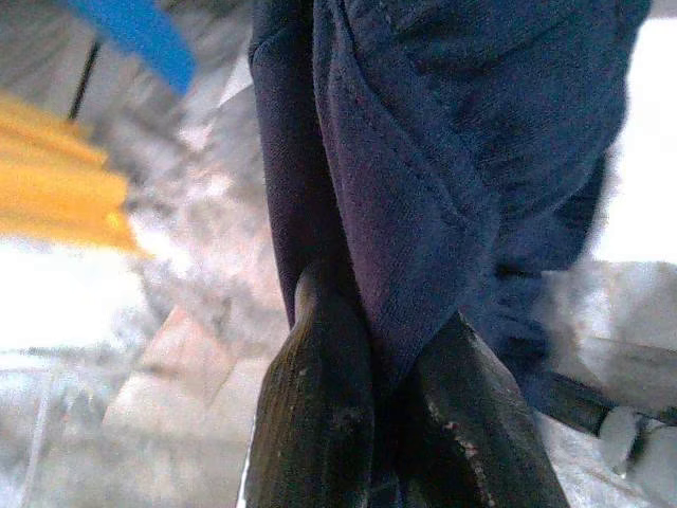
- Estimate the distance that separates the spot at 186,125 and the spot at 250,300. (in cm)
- 44.8 centimeters.
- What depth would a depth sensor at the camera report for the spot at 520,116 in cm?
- 7.2 centimeters.
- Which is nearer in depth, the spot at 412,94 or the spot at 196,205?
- The spot at 412,94.
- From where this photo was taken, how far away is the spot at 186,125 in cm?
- 100.0 centimeters.
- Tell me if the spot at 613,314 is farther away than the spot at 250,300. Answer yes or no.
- No.
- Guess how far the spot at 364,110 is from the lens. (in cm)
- 6.7 centimeters.
